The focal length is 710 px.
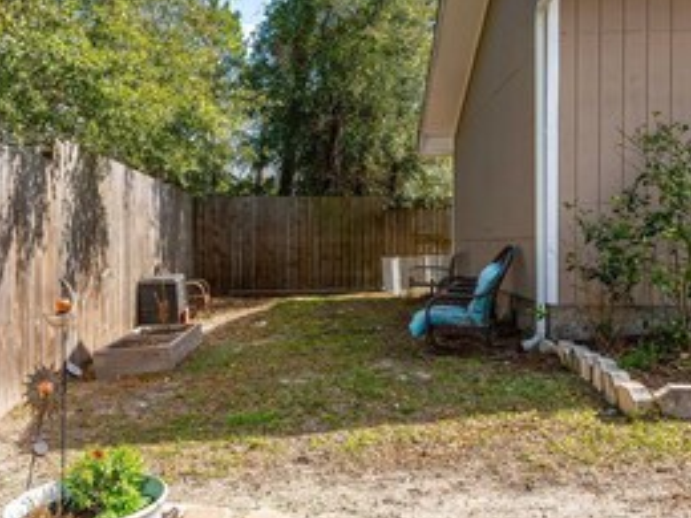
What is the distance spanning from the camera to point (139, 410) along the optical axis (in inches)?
177

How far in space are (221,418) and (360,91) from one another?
10372 mm

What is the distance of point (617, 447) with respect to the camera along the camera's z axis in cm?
351

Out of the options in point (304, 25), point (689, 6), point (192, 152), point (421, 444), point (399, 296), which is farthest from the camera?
point (304, 25)

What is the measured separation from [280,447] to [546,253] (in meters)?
2.96

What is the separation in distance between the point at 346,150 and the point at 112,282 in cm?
806

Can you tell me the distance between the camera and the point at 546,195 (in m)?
5.68

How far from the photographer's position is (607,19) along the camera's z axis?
5.63 m

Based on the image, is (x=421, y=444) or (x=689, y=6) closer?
(x=421, y=444)

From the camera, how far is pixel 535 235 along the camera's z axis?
5897 millimetres

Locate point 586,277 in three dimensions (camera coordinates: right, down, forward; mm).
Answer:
(1808, 137, 5484)

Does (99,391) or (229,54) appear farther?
(229,54)

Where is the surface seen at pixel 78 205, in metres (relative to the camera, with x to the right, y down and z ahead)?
(-2.23, -0.45, 5.80)

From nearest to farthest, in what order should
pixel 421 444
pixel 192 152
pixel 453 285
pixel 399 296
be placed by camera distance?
pixel 421 444 → pixel 453 285 → pixel 192 152 → pixel 399 296

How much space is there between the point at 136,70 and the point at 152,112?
64cm

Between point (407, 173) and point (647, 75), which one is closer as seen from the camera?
point (647, 75)

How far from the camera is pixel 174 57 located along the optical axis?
8.14m

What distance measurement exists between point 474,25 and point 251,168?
7.88m

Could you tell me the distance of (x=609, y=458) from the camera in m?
3.39

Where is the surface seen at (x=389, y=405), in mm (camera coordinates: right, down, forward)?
(263, 913, 4476)

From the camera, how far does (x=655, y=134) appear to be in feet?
18.1

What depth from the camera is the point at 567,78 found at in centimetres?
563

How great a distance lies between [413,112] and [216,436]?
10.9 meters
